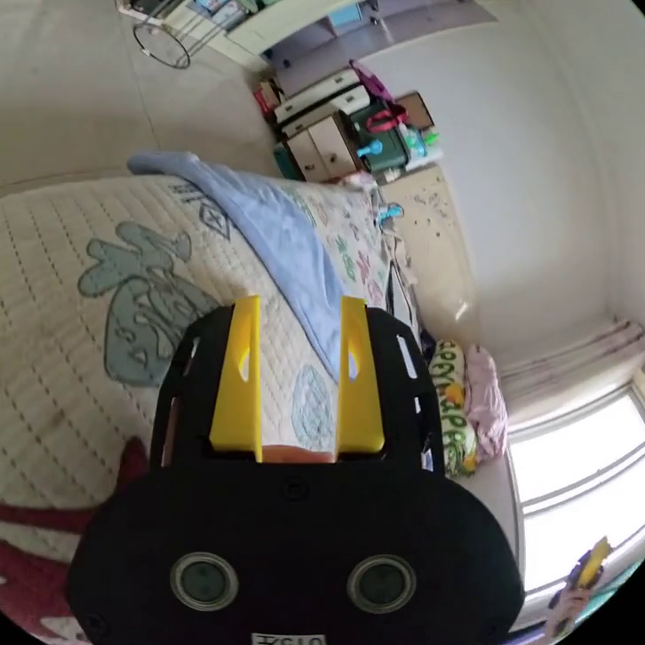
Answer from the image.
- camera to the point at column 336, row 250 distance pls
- 0.64 meters.
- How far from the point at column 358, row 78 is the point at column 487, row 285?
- 2.47 meters.
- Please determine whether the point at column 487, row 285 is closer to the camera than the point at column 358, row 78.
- Nope.
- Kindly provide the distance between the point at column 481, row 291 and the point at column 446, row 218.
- 0.94 meters.
